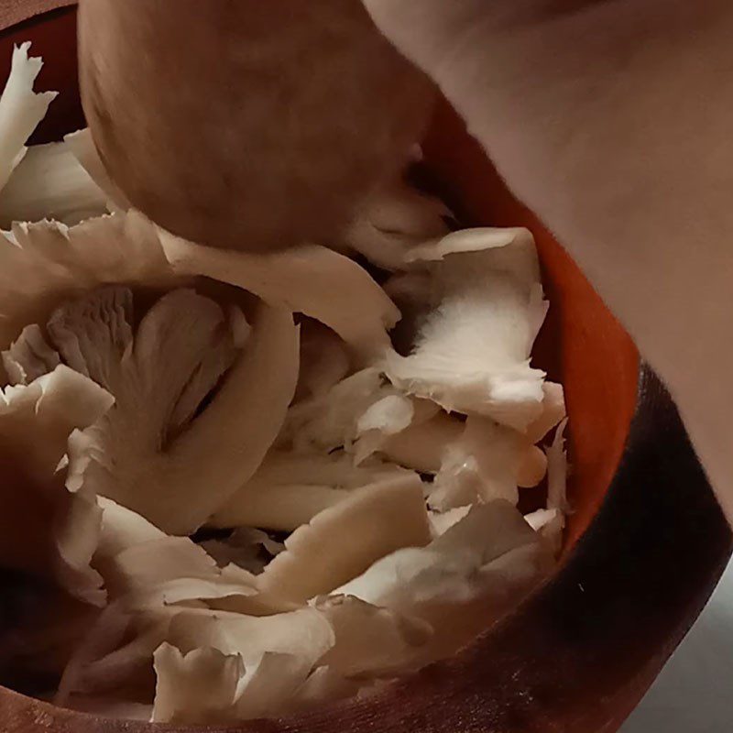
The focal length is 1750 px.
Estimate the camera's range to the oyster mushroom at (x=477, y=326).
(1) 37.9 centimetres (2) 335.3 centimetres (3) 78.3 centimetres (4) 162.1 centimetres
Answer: (1) 37.9 centimetres
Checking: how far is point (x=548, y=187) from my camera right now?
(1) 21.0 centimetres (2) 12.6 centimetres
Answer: (1) 21.0 centimetres
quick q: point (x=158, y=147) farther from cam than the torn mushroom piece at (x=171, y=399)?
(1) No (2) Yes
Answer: (1) No
